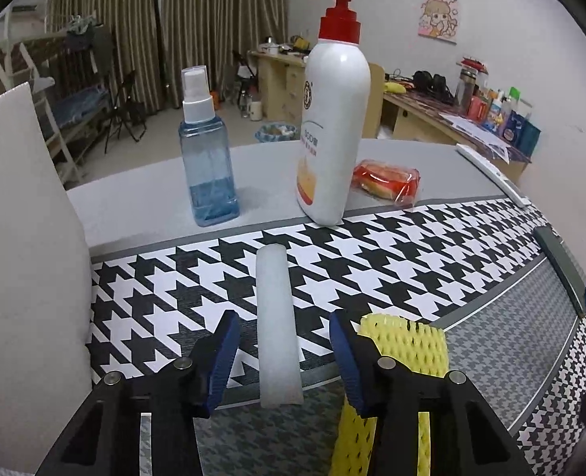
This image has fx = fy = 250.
distance from camera to the red wrapped snack at [387, 181]? 23.9 cm.
Work out how far the white pump bottle at [332, 128] is from the camera's viewpoint. 15.1 cm.
For the log: distance between the white foam stick at [276, 325] and the blue spray bottle at [208, 160]? 12.5 cm.
Of the white foam stick at [276, 325] and the blue spray bottle at [208, 160], which is a longer way from the camera? The blue spray bottle.
i need the depth for the spot at pixel [289, 413] 11.0 cm.
